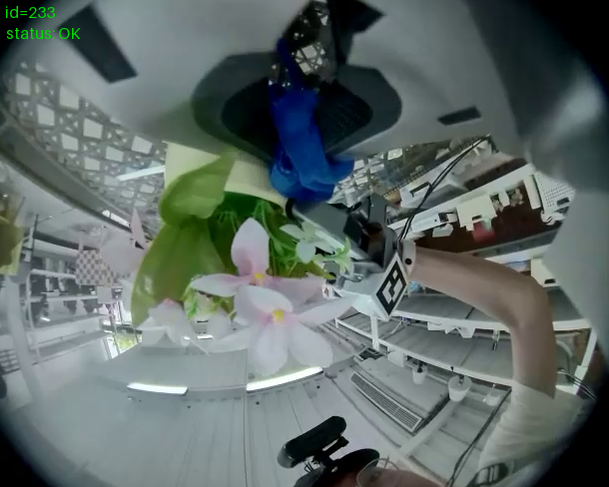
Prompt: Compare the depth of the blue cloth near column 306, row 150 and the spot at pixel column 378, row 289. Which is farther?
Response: spot at pixel column 378, row 289

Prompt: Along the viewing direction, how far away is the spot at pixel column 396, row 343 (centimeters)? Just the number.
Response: 136.3

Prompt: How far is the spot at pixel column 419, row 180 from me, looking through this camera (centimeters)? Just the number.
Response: 84.4

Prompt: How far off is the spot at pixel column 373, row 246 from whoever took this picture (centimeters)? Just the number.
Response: 16.1

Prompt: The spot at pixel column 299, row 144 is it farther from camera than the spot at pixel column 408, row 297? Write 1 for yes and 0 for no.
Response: 0

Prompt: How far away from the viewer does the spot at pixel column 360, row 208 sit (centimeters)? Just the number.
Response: 18.4

